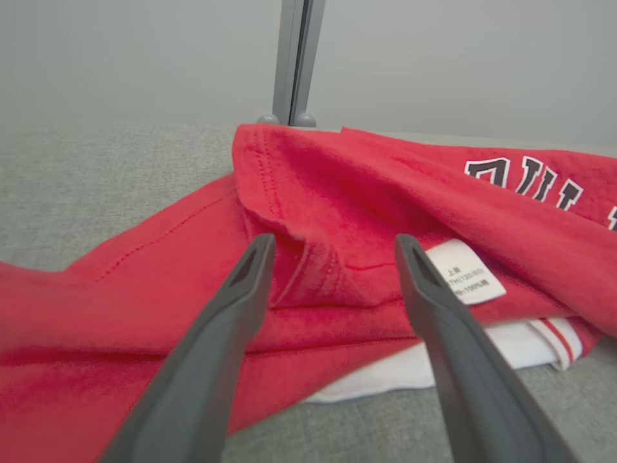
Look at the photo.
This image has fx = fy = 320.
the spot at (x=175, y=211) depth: 0.16 m
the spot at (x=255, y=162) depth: 0.16 m
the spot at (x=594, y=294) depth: 0.11 m
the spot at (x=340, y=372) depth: 0.11 m
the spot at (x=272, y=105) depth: 0.52 m
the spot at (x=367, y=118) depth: 0.59 m
